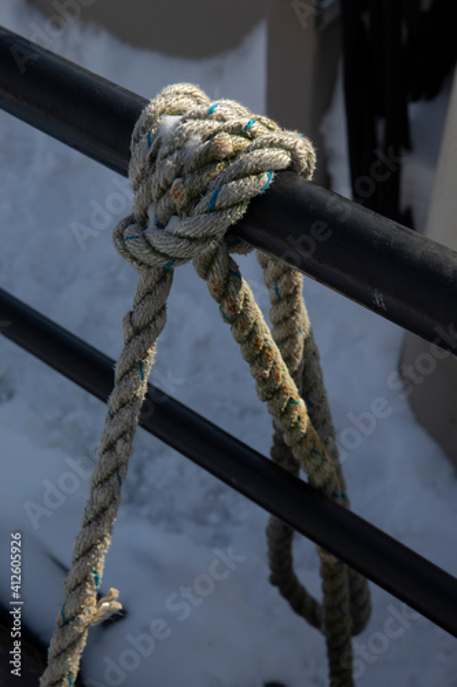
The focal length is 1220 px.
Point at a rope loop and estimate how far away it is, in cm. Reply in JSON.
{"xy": [199, 175], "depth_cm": 75.0}
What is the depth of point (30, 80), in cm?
80.7
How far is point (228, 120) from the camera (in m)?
0.764
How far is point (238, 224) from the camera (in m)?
0.749
